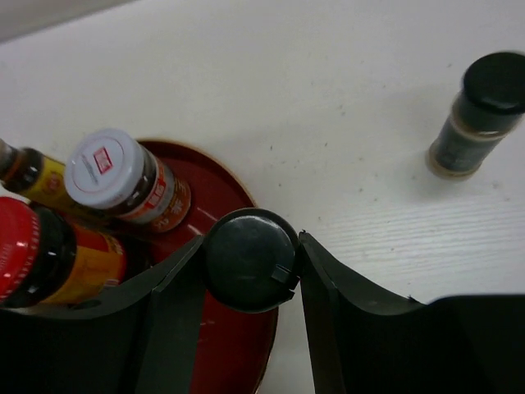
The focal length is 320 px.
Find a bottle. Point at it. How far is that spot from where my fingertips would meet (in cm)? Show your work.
Where the fingertips would meet: pixel (253, 241), depth: about 14.9 cm
Bottle: pixel (113, 176), depth: about 22.9 cm
Forward = object depth - fingertip depth = 22.9 - 14.9 = 8.0 cm
Right of the fingertips: about -10.2 cm
Down from the fingertips: about -3.6 cm
Total distance = sqrt(forward^2 + right^2 + down^2) = sqrt(8.0^2 + (-10.2)^2 + (-3.6)^2) = 13.5 cm
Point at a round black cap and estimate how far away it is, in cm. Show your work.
Pixel: (252, 270)
Opposite edges: (250, 208), (253, 312)
Apparent size = sqrt((253 - 250)^2 + (312 - 208)^2) = 104 px
Physical size: about 4.1 cm
Depth = focal length * physical size / apparent size = 320 * 4.1 / 104 = 12.6 cm
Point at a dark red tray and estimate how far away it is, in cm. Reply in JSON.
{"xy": [235, 340], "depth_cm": 26.7}
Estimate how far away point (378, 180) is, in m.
0.282
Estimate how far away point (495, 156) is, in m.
0.264
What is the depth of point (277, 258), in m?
0.125
